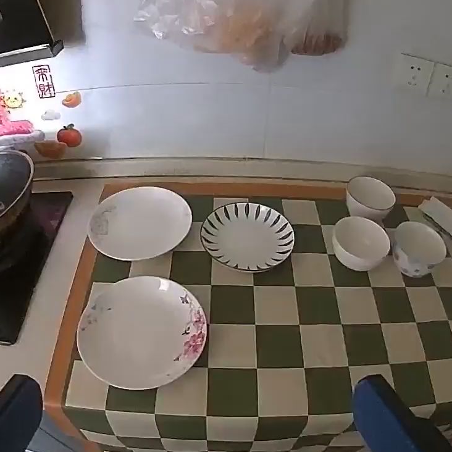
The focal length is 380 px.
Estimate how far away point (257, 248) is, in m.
0.736
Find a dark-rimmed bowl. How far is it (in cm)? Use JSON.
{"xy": [371, 197], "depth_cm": 78.7}
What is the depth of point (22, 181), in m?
0.714
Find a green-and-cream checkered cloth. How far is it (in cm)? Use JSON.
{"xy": [317, 341], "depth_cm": 60.4}
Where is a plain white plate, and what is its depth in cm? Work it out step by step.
Position in the image: (139, 222)
Edges: (88, 234), (191, 213)
Apparent span = √((191 − 88)² + (234 − 213)²) = 105 px
Physical span ≈ 21.2 cm
Depth = focal length × physical span ÷ apparent span = 380 × 21.2 ÷ 105 = 76.7 cm
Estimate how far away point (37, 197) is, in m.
0.857
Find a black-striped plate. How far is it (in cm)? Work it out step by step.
Position in the image: (247, 238)
Edges: (201, 226), (293, 246)
Apparent span = √((293 − 201)² + (246 − 226)²) = 94 px
Physical span ≈ 18.6 cm
Depth = focal length × physical span ÷ apparent span = 380 × 18.6 ÷ 94 = 75.2 cm
